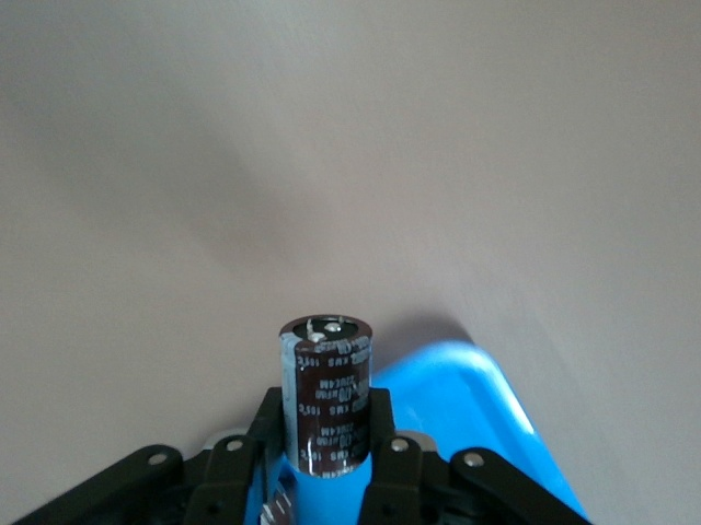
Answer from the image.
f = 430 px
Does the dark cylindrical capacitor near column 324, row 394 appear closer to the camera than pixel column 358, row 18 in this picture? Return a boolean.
True

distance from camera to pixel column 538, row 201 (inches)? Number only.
10.5

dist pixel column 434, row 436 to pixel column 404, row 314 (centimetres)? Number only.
9.1

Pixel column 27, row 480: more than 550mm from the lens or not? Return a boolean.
False

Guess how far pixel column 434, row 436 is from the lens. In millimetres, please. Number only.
293

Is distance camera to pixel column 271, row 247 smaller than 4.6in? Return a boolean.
False

